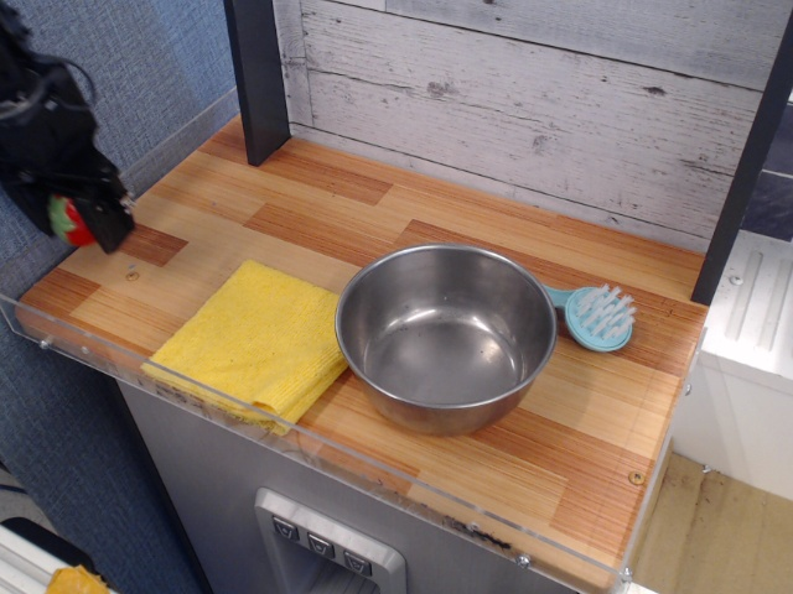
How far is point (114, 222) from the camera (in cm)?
46.5
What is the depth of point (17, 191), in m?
0.46
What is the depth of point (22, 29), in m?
0.41
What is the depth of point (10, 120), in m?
0.40
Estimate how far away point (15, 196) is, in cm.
46.0
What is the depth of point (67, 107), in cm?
42.7
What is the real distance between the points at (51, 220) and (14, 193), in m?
0.03
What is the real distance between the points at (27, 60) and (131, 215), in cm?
10.8
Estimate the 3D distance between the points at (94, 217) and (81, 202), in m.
0.01
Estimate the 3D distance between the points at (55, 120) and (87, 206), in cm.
5.0
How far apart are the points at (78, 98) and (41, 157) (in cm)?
4.2
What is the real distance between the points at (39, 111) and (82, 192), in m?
0.05
